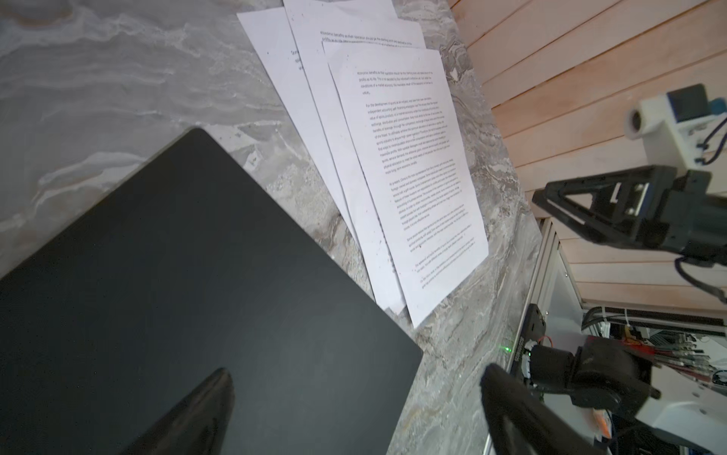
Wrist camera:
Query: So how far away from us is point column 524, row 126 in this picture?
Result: Approximately 20.2 in.
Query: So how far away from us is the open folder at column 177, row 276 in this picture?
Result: Approximately 6.6 in.
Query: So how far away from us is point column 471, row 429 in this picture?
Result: Approximately 13.9 in.
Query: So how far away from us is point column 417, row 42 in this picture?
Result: Approximately 13.6 in.
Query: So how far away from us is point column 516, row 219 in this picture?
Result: Approximately 19.4 in.
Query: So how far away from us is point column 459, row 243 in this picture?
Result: Approximately 14.4 in.
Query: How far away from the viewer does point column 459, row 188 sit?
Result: 14.9 in.
